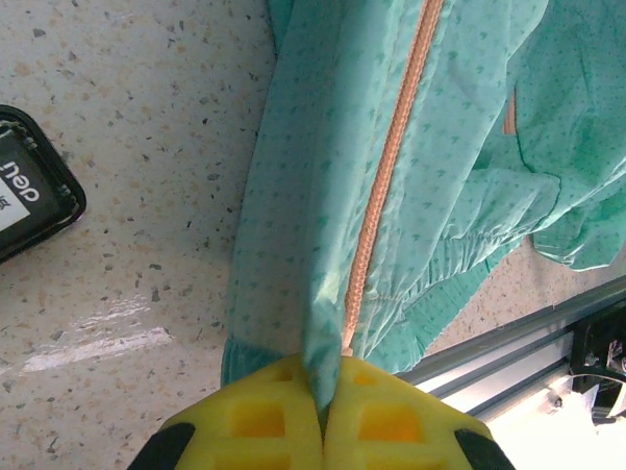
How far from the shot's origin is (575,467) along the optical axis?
40.6cm

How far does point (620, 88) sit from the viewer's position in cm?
26.2

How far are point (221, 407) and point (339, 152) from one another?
0.170 feet

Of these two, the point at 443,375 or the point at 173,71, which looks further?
the point at 443,375

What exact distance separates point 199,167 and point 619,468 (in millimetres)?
617

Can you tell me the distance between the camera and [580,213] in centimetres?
25.8

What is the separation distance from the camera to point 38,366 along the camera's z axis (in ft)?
0.420

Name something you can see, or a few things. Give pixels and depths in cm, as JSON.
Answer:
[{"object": "black case", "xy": [26, 188], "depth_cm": 11.1}, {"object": "jacket", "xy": [327, 172], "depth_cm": 8.1}]

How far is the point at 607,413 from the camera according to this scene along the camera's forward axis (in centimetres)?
42.6

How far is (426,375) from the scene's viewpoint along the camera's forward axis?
0.799 feet

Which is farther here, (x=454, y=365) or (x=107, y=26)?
(x=454, y=365)

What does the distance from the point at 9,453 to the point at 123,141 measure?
0.105 m

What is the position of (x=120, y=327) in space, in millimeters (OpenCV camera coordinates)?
(-67, 32, 140)

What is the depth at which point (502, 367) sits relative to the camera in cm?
29.3

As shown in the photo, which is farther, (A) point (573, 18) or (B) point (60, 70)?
(A) point (573, 18)

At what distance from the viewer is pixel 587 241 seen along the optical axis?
0.264 meters

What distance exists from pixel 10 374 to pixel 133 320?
0.037 meters

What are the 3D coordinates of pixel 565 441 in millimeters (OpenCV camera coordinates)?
(241, 197, 381)
